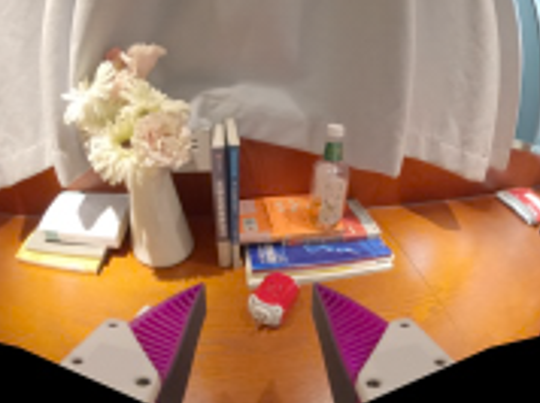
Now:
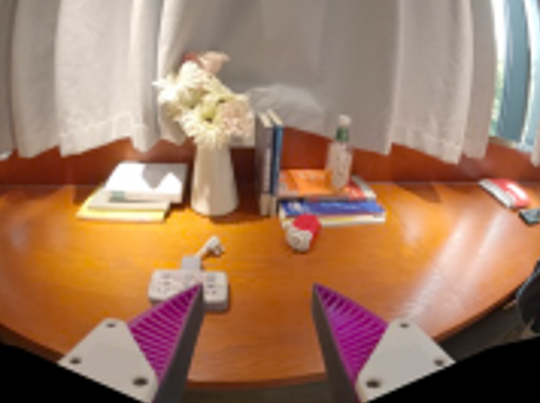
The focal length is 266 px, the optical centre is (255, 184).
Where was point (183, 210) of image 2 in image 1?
[125, 256]
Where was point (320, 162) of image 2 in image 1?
[304, 187]
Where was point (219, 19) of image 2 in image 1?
[160, 3]
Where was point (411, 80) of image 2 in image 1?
[423, 72]
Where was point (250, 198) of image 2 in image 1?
[208, 240]
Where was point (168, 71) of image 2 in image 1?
[81, 77]
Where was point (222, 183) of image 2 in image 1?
[165, 226]
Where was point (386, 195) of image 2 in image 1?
[393, 225]
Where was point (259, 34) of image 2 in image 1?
[212, 17]
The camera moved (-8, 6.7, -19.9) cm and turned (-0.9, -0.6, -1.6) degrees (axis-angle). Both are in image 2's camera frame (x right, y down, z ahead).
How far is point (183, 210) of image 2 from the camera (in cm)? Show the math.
In image 1: (125, 256)
Lens distortion: too large to triangulate
Depth ≈ 69.9 cm
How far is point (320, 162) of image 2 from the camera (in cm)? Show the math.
In image 1: (304, 187)
Lens distortion: small
With the camera's turn undone = (304, 187) rotated by (0.9, 0.6, 1.6) degrees = (307, 184)
Parallax in y = 184 - 162 = 22 px
Pixels from centre = 184 - 184 = 0 px
Depth = (focal length × move down - pixels from centre × move ahead) / parallax = (266 × 6.7 - 0 × (-19.9)) / 22 = (1782.2 - 0) / 22 = 1782.2 / 22 = 81.0 cm
